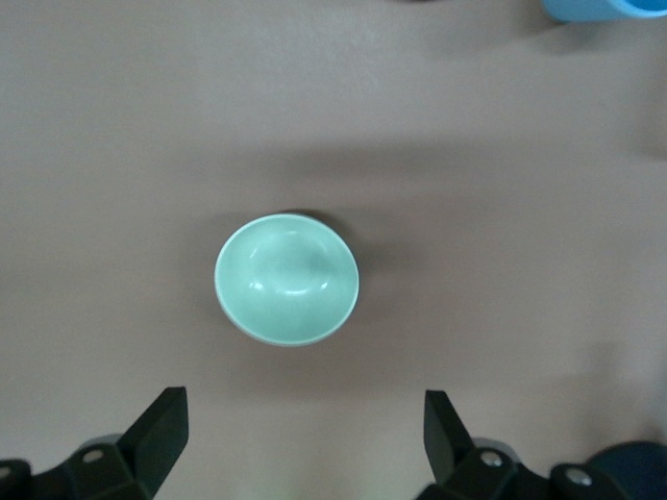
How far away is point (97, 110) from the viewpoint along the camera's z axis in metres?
0.374

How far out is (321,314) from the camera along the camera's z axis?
0.417 m

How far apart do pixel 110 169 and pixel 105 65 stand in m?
0.094

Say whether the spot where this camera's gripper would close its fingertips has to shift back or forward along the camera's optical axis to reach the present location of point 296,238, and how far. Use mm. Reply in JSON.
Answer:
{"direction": "forward", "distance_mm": 243}

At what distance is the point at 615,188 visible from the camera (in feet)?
1.292

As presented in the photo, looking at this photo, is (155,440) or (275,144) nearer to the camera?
(155,440)

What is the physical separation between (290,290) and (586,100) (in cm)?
33.7

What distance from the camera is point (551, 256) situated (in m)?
0.421

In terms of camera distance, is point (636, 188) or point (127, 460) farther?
point (636, 188)

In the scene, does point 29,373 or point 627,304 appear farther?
point 29,373

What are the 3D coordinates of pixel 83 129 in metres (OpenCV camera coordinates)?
(-0.240, -0.116, 0.380)

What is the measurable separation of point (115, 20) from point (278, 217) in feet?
0.723

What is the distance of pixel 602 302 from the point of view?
0.439 m

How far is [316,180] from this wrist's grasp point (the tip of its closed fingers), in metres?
0.266

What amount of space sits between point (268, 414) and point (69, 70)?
0.423 m

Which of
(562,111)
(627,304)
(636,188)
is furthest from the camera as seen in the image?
(627,304)

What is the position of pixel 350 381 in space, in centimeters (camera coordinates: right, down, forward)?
(1.7, 15.6, 48.2)

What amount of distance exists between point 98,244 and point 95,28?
205mm

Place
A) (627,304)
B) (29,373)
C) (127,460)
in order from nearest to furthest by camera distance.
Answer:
(127,460) → (627,304) → (29,373)

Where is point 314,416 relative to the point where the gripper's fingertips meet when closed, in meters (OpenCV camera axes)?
(-0.017, 0.145, 0.338)

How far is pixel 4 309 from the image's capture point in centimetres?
45.1

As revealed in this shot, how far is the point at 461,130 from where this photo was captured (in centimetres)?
37.7

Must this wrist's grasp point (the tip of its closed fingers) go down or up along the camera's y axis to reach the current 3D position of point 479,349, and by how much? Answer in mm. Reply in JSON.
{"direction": "down", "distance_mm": 53}

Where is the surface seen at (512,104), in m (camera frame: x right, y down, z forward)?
(0.162, -0.135, 0.368)

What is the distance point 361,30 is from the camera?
1.141 feet

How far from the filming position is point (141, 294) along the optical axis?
44.3cm

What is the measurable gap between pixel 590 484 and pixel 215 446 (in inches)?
20.50
